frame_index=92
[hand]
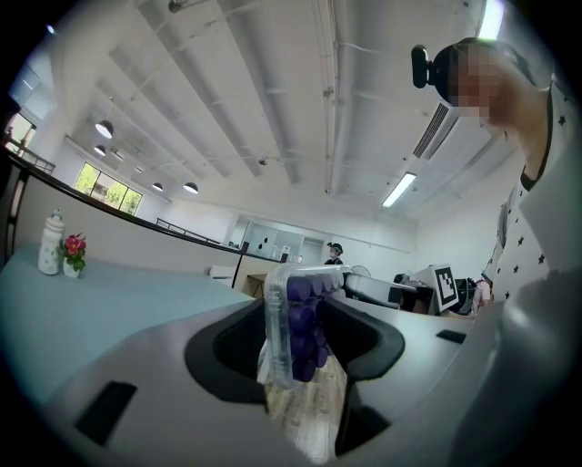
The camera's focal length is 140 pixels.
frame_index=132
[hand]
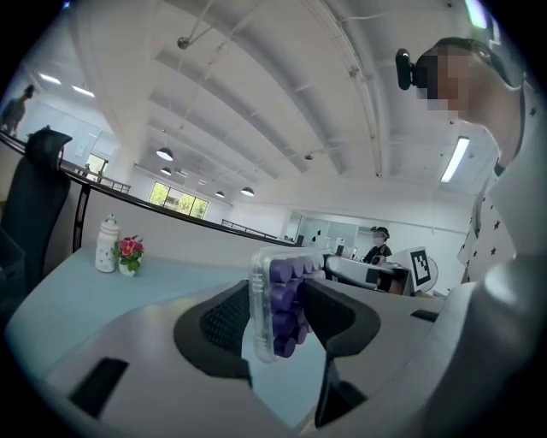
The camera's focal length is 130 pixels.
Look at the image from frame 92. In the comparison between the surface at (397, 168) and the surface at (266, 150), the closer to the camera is the surface at (397, 168).
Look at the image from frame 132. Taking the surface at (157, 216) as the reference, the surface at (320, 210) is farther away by 345 cm.
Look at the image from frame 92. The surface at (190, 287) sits 67 cm from the camera.
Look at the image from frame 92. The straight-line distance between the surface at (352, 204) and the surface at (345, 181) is 81 cm.
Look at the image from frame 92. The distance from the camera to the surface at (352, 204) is 390 cm.
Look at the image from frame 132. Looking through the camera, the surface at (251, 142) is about 385 cm away.
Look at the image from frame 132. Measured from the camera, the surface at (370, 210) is 303 cm away.
